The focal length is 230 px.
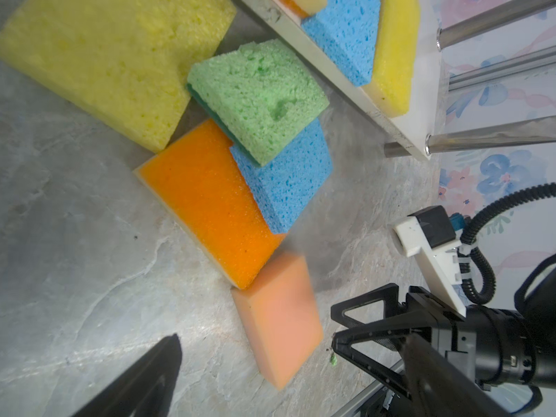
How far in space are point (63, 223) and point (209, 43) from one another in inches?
5.54

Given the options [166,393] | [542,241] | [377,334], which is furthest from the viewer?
[542,241]

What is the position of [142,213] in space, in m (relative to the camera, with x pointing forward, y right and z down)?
(0.164, -0.091, 0.003)

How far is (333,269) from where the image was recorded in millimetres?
312

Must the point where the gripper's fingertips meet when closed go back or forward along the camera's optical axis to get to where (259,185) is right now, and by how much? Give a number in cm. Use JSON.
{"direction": "forward", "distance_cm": 8.8}

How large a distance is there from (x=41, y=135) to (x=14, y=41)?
0.128ft

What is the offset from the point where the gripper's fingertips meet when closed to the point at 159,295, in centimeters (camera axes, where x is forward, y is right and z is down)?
(8.0, -9.0, 0.5)

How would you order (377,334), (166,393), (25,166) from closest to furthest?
(166,393) < (25,166) < (377,334)

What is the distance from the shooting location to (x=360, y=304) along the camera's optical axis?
0.256 meters

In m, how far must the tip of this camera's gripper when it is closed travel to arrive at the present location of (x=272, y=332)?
0.123

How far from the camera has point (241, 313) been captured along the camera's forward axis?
0.207m

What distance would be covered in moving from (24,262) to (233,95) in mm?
142

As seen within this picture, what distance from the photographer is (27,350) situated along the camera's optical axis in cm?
13.1

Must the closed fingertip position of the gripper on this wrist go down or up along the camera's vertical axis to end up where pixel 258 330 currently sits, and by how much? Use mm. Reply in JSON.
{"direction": "down", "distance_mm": 43}

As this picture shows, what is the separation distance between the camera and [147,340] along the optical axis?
0.552ft

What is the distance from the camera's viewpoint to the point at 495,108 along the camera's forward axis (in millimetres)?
623

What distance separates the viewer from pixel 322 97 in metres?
0.221

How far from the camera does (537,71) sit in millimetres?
570

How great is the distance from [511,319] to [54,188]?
1.133ft

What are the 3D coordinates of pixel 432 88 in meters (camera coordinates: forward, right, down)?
(0.354, 0.242, -0.175)

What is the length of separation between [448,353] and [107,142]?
0.907 ft

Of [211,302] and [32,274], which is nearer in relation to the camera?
[32,274]

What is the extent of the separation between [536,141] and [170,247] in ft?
1.352

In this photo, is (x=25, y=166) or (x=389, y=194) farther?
(x=389, y=194)

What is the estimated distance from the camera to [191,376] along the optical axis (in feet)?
0.622

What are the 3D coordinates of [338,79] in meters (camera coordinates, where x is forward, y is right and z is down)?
(0.203, 0.053, -0.105)

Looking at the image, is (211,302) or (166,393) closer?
(166,393)
